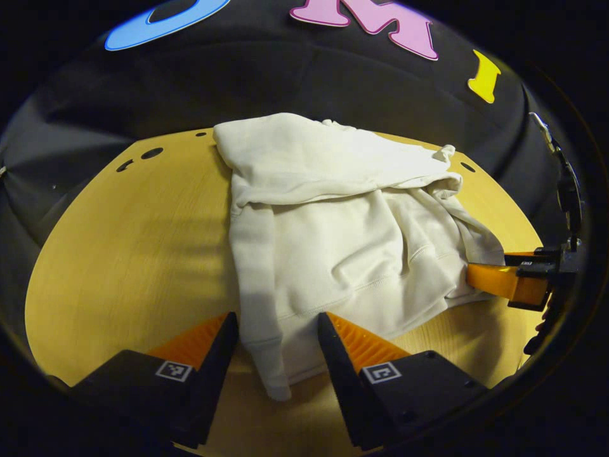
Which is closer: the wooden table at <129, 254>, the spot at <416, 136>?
the wooden table at <129, 254>
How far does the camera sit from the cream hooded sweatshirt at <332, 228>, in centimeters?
about 18.7 cm
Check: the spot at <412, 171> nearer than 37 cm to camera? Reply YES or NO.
YES
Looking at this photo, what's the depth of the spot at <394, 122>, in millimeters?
about 441 mm
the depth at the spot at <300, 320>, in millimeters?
about 127 mm
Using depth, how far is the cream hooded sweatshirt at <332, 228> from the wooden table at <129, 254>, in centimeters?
about 21.0 cm
